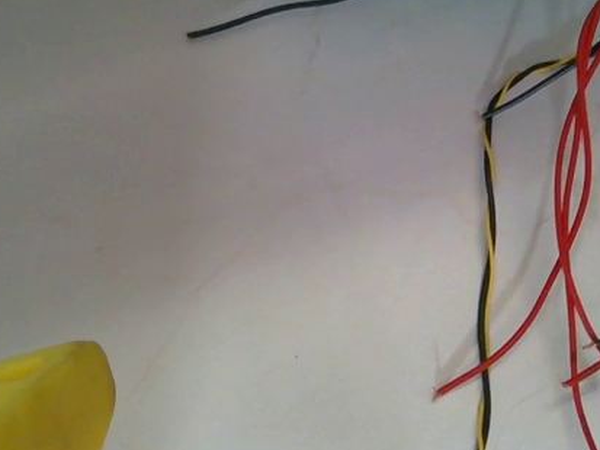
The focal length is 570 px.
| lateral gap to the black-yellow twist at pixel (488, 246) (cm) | right 5.4 |
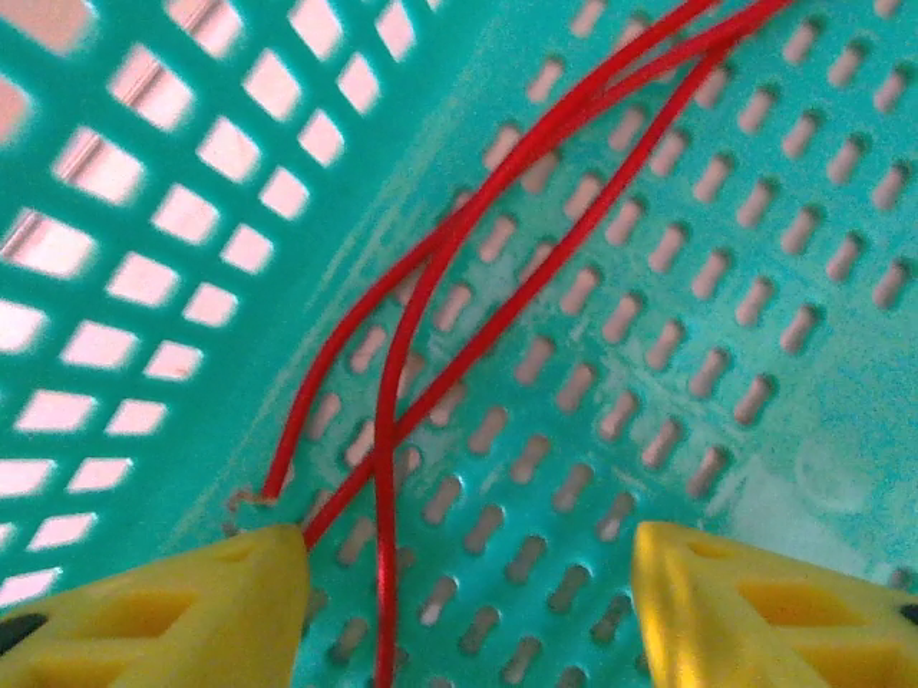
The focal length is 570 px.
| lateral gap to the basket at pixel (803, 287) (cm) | right 5.9 |
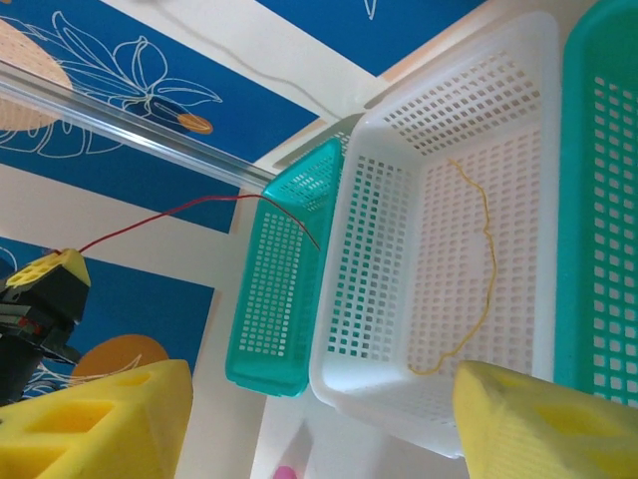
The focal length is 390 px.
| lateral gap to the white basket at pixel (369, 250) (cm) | right 6.0 |
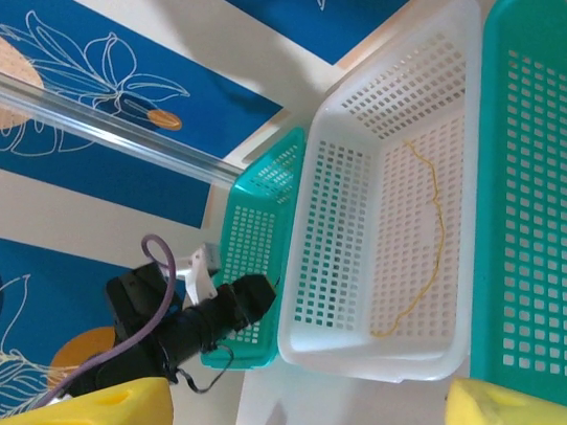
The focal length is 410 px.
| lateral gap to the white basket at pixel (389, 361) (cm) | right 6.7 |
